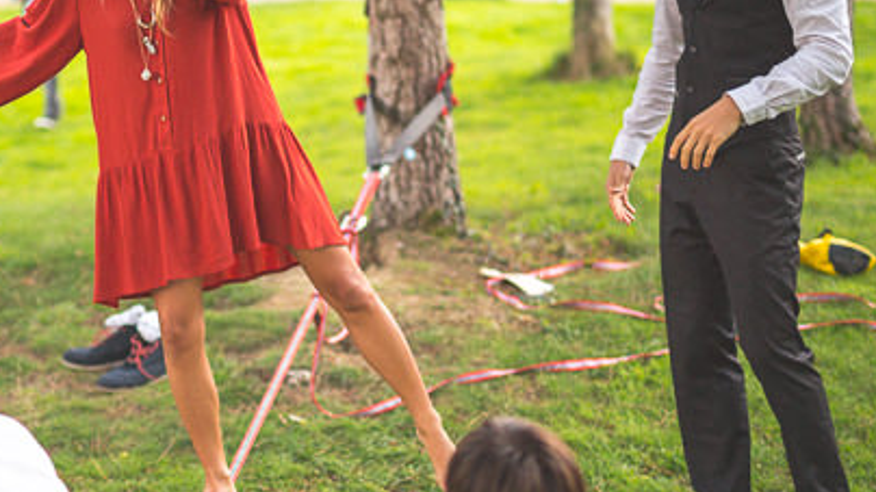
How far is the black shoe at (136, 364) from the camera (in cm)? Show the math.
Opposite edges: (101, 374), (166, 374)
Real size across the line of sight: about 27.2 cm
Size in pixels = 166 - 101 = 65 px
Focal length: about 1270 px
Depth = focal length * real size / size in pixels = 1270 * 27.2 / 65 = 531.4 cm
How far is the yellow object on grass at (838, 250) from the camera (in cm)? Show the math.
Opposite edges: (800, 243), (872, 268)
Real size across the line of sight: about 34.8 cm
Size in pixels = sqrt((872 - 800)^2 + (268 - 243)^2) = 76 px
Depth = focal length * real size / size in pixels = 1270 * 34.8 / 76 = 581.5 cm
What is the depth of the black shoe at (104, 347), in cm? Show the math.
Opposite edges: (66, 364), (137, 331)
Real size across the line of sight: about 33.6 cm
Size in pixels = sqrt((137 - 66)^2 + (364 - 331)^2) = 78 px
Depth = focal length * real size / size in pixels = 1270 * 33.6 / 78 = 547.1 cm
